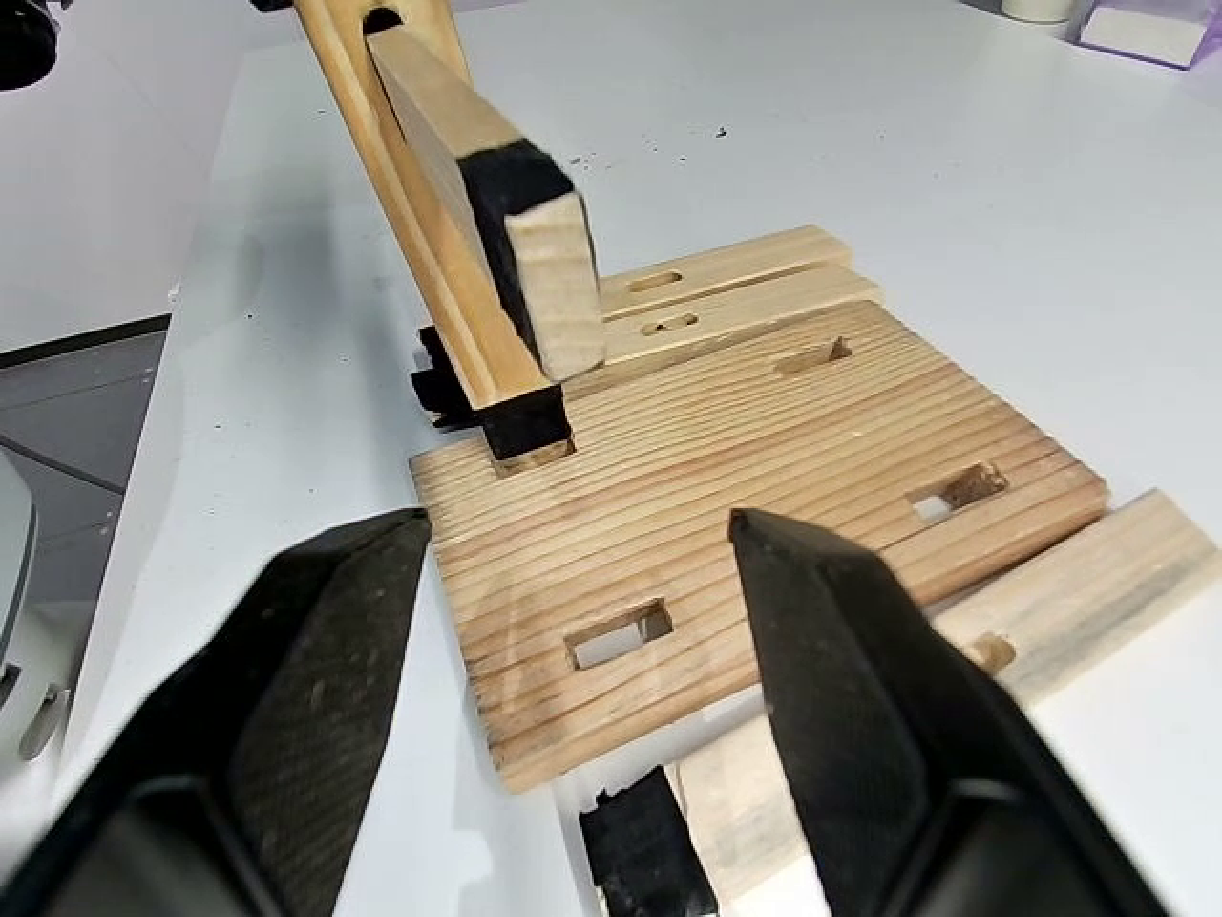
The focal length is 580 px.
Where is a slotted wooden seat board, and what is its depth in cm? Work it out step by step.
Position in the image: (558, 553)
Edges: (456, 630), (986, 388)
Span in pixels = sqrt((986 - 456)^2 + (630 - 388)^2) = 583 px
Real span ≈ 22.9 cm
Depth = focal length * real span / span in pixels = 580 * 22.9 / 583 = 22.8 cm
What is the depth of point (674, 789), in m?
0.164
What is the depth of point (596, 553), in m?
0.208
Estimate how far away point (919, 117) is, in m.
0.435
